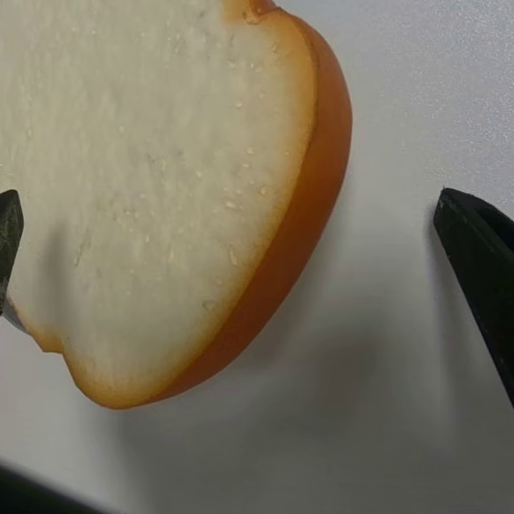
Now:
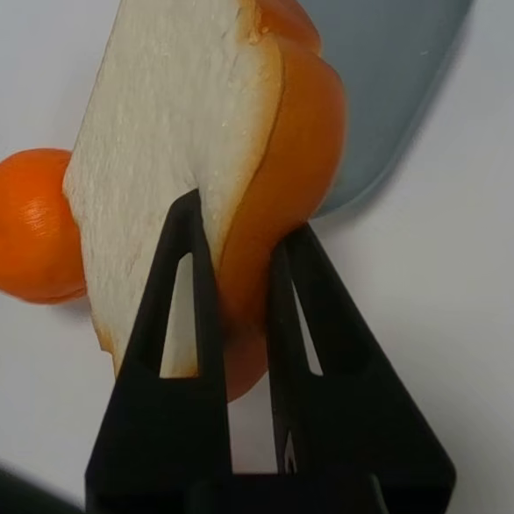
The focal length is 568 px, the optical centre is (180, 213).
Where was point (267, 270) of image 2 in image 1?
on the gripper
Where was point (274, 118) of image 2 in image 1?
moved
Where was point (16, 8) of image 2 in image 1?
out of view
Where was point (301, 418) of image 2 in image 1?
on the gripper
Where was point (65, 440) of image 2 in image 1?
out of view
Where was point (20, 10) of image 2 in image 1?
out of view
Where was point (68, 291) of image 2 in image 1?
out of view
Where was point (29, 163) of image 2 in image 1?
out of view
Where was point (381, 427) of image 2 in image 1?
on the gripper
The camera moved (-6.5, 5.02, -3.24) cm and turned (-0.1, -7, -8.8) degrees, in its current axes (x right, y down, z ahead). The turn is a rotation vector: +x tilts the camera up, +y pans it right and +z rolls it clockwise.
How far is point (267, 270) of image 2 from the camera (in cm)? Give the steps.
In image 1: it moves with the camera, so can't triangulate
Depth by eye ≈ 10.2 cm
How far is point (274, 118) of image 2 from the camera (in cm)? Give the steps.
In image 1: it moved, so can't triangulate
Depth by eye ≈ 9.0 cm
